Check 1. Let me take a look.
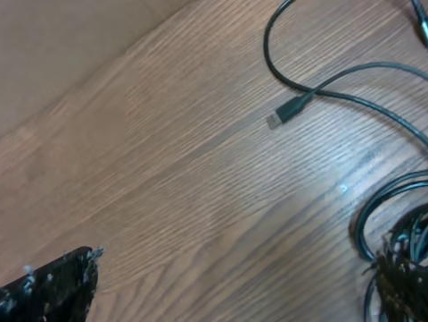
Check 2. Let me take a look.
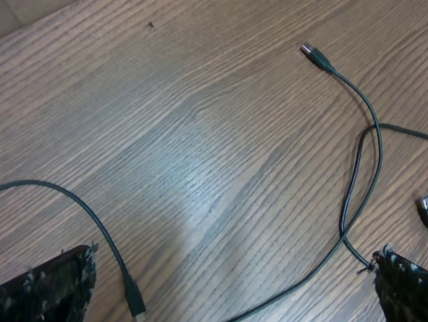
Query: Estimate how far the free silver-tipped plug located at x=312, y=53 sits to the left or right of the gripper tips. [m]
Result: My estimate is 0.088 metres to the right.
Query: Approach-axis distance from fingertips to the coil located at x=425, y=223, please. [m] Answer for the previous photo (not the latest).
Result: Approximately 0.124 metres.
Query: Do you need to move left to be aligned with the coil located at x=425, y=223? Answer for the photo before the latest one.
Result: No
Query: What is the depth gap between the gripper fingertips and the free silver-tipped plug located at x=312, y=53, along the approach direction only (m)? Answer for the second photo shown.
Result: The free silver-tipped plug located at x=312, y=53 is 0.300 metres ahead.
